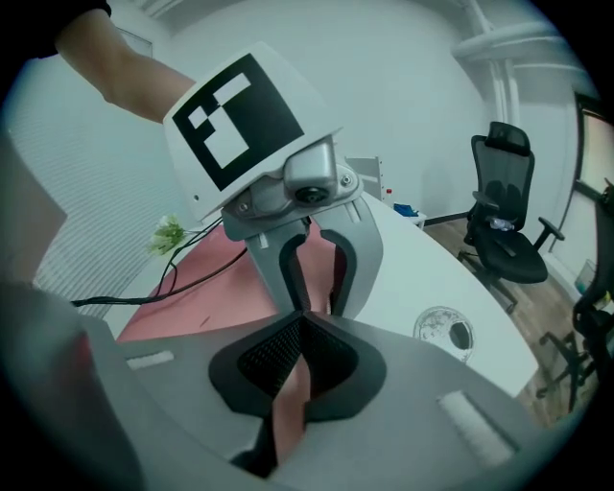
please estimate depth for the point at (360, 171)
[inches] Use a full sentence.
Looking through the camera, the point at (360, 171) is about 31.3 in away.
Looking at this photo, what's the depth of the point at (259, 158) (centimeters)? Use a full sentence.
From the lens, the point at (259, 158) is about 6.9 cm away.
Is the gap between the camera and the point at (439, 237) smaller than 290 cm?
Yep.
